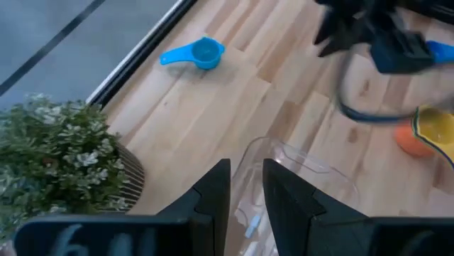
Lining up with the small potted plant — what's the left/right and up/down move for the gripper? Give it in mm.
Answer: 177 mm to the left; 71 mm down.
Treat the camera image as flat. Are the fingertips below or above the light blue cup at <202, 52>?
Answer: Below.
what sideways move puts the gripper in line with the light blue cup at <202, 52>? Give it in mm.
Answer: 69 mm to the left.
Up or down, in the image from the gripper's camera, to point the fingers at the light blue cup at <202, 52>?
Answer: Up.
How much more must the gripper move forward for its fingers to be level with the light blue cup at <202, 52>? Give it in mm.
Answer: About 441 mm.
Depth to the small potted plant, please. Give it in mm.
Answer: About 243 mm.
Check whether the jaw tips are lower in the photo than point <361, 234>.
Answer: No.
